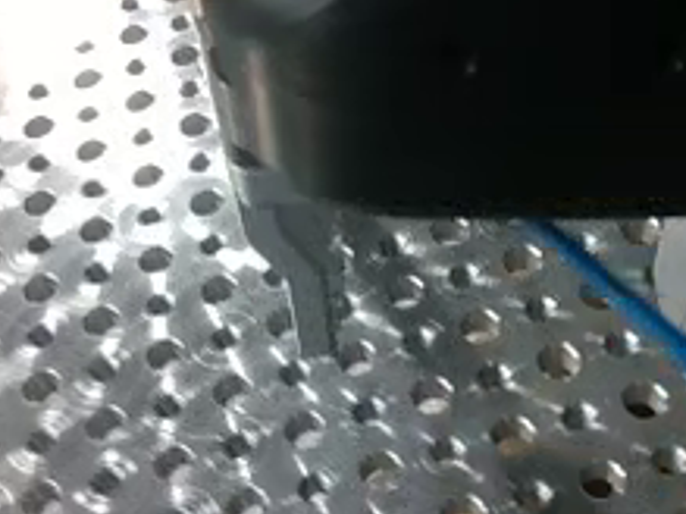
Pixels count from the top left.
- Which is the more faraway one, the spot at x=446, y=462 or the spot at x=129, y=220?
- I think the spot at x=129, y=220.
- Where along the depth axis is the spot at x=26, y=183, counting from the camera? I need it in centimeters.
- It's roughly 26.4 centimetres from the lens.
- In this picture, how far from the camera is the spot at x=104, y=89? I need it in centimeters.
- Estimated at 28.0 centimetres.
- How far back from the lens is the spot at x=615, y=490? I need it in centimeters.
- Maybe 18.5 centimetres.
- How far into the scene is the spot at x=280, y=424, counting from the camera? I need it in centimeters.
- The depth is 20.6 centimetres.
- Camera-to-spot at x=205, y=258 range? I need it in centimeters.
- Maybe 23.7 centimetres.
